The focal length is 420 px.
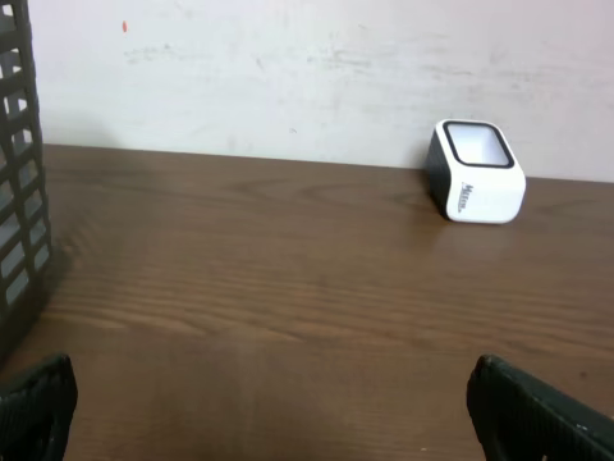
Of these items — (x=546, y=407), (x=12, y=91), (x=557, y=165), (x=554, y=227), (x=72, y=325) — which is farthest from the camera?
(x=557, y=165)

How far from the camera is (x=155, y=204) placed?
0.467 meters

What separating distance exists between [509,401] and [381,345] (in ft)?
0.834

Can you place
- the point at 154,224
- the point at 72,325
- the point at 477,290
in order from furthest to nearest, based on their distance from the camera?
1. the point at 154,224
2. the point at 477,290
3. the point at 72,325

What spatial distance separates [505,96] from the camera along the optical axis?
1.886 ft

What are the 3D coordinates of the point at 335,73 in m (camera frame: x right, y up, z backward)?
(0.036, 0.204, -0.546)

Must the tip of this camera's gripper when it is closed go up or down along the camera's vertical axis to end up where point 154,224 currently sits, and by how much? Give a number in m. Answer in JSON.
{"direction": "up", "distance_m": 0.040}

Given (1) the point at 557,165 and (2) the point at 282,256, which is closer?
(2) the point at 282,256

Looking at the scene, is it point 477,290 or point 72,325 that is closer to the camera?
point 72,325

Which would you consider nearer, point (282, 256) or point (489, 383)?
point (489, 383)

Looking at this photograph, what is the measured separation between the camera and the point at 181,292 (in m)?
0.352

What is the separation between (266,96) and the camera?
21.92 inches

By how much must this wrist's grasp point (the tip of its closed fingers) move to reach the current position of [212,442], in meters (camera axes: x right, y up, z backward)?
(-0.047, -0.095, -0.151)

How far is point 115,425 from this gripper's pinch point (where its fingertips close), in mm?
205

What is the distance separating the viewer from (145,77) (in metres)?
0.535

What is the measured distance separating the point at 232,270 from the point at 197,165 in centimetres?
23.2

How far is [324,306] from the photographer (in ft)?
1.173

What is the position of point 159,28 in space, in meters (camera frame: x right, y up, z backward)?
(-0.187, 0.254, -0.506)

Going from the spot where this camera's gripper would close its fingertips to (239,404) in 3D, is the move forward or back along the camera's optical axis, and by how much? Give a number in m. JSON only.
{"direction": "forward", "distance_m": 0.175}

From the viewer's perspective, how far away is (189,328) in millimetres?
320

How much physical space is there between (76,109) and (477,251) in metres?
0.545

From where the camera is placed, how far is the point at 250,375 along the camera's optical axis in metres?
0.290

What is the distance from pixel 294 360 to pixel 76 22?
49.4 cm

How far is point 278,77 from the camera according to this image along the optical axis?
54.5cm

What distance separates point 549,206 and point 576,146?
126 millimetres

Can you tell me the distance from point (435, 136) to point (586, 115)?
9.29 inches

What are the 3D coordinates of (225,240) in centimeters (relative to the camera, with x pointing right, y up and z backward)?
(-8.4, -1.0, -42.3)
